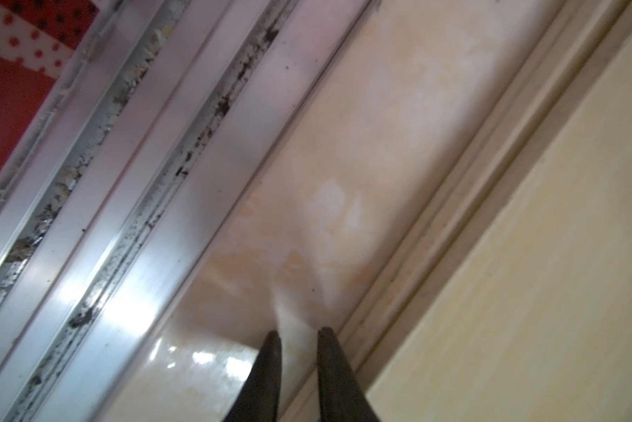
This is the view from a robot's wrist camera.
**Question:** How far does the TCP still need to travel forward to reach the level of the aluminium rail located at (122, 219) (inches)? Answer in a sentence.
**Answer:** In the pointing direction, the distance still to close between the jaws and the aluminium rail located at (122, 219) is 0.7 inches.

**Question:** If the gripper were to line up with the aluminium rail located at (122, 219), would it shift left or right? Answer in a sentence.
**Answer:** In the photo, the aluminium rail located at (122, 219) is found to the left of the gripper.

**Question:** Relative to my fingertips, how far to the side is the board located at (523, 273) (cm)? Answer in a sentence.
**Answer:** The lateral move that lines the hand up with the board located at (523, 273) is 9.5 centimetres to the right.

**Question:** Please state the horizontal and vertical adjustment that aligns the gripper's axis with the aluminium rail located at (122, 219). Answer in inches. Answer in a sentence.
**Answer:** In the gripper frame, pointing the fingers straight at the aluminium rail located at (122, 219) calls for a shift of 2.7 inches to the left and 1.7 inches up.

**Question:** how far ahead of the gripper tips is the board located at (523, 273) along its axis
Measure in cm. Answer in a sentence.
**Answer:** The fingertips would come level with the board located at (523, 273) after a forward move of 1.5 centimetres.

